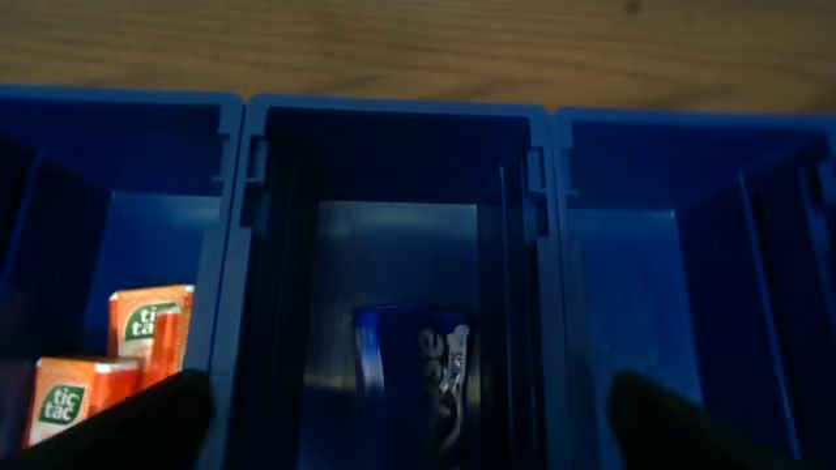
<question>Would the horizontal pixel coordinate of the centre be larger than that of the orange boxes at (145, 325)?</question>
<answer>yes</answer>
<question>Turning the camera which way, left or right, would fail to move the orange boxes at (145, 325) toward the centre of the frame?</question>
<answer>right</answer>
